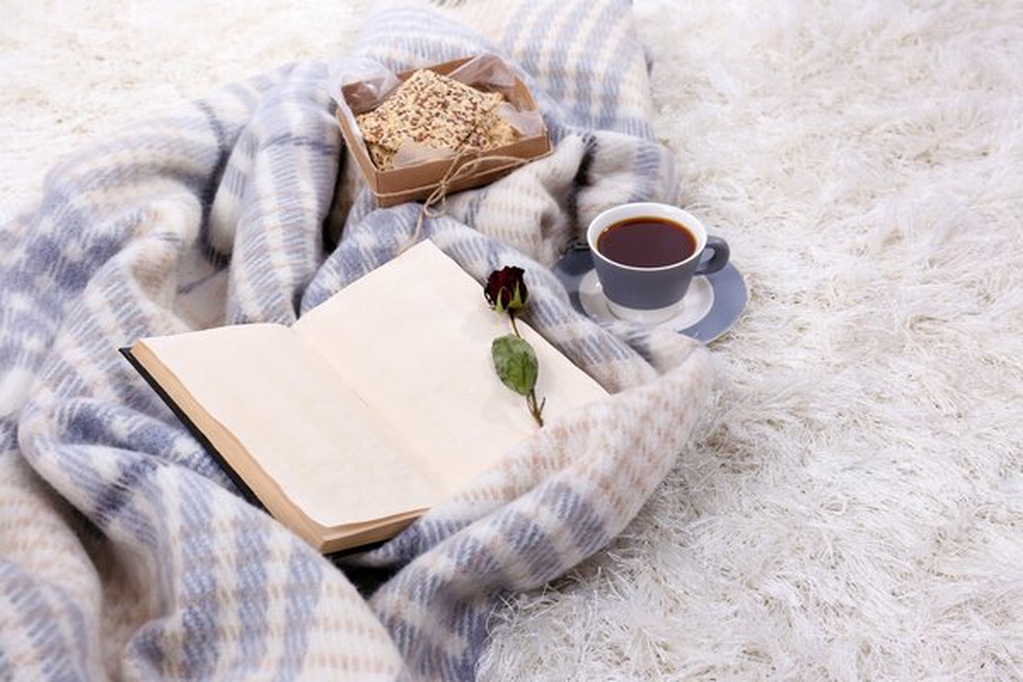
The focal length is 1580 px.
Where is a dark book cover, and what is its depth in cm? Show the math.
Location: (215, 454)
Edge pixels: (120, 348), (341, 556)
Span in pixels = √((341 - 120)² + (556 - 348)²) = 303 px
Actual span ≈ 18.1 cm
Depth = focal length × actual span / span in pixels = 1580 × 18.1 / 303 = 94.4 cm
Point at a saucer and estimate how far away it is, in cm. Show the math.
Location: (693, 312)
Edge pixels: (554, 275), (742, 309)
Span in pixels = √((742 - 554)² + (309 - 275)²) = 191 px
Actual span ≈ 13.5 cm
Depth = focal length × actual span / span in pixels = 1580 × 13.5 / 191 = 111.7 cm
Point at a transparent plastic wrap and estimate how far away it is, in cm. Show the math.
Location: (473, 74)
Edge pixels: (335, 99), (539, 113)
Span in pixels = √((539 - 335)² + (113 - 99)²) = 204 px
Actual span ≈ 15.8 cm
Depth = focal length × actual span / span in pixels = 1580 × 15.8 / 204 = 122.4 cm
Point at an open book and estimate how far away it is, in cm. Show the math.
Location: (360, 399)
Edge pixels: (183, 420), (592, 379)
Span in pixels = √((592 - 183)² + (420 - 379)²) = 411 px
Actual span ≈ 25.8 cm
Depth = focal length × actual span / span in pixels = 1580 × 25.8 / 411 = 99.2 cm
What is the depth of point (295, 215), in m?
1.139
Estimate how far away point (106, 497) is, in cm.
94.5
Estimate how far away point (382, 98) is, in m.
1.211
